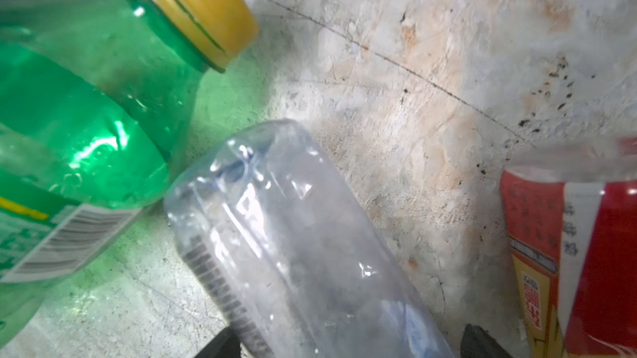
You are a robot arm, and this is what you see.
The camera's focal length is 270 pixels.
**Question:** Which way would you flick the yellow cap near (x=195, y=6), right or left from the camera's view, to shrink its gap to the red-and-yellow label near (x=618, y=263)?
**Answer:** right

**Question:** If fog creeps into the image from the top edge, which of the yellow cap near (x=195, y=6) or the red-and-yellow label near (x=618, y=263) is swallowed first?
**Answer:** the yellow cap

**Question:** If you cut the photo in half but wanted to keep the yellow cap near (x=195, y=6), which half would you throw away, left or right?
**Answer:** right

